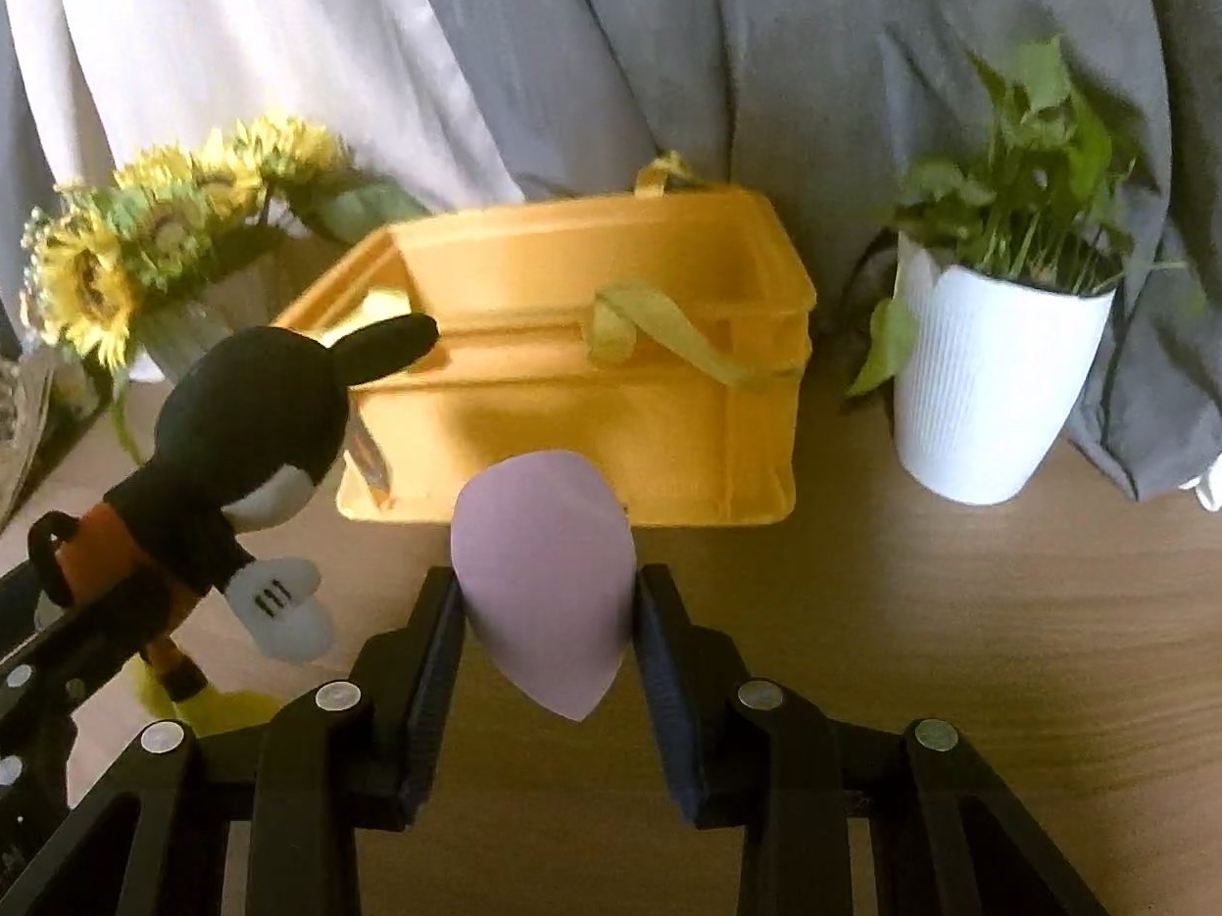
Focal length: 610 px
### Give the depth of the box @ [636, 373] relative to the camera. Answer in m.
0.28

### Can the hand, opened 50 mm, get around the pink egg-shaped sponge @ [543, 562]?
yes

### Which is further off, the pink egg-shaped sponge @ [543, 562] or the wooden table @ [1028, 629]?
wooden table

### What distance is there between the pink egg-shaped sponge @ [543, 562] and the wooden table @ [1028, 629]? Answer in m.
0.30

